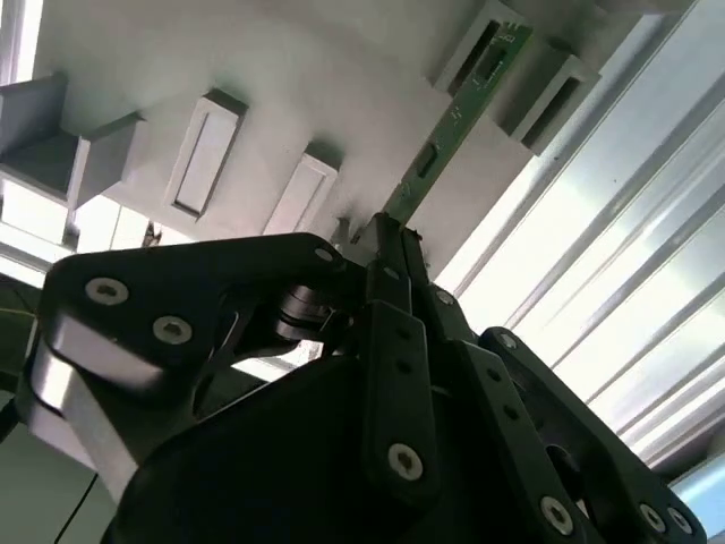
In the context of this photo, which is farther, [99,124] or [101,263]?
[99,124]

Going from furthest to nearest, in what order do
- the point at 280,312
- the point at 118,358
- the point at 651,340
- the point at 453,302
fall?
the point at 651,340 > the point at 453,302 > the point at 280,312 > the point at 118,358

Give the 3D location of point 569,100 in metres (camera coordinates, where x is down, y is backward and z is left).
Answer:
(-0.063, -0.166, -0.078)

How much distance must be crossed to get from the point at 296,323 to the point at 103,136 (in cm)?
12.5

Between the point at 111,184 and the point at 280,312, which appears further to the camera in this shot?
the point at 111,184

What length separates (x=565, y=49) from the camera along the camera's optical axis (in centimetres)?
17.8

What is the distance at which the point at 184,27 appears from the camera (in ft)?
0.586

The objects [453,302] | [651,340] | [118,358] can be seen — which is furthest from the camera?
[651,340]

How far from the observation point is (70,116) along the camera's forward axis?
0.200 m

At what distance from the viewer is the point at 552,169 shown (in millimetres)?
211

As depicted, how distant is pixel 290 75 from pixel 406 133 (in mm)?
55

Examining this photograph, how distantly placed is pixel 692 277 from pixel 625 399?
9.3cm

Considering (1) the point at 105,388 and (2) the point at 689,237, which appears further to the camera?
(2) the point at 689,237

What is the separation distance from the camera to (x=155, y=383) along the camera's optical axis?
6.7 cm

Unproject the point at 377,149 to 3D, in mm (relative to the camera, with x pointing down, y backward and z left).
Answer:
(-54, -202, -8)

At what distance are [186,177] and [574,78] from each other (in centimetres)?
16.5

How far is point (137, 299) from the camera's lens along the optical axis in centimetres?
7.5

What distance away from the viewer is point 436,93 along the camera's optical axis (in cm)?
18.8

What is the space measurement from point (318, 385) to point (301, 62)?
14.9cm

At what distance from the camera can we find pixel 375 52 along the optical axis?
0.181 metres

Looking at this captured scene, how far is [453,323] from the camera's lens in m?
0.120

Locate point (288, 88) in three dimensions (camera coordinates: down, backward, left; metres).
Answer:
(-0.076, -0.189, 0.031)

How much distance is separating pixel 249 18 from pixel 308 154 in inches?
2.25
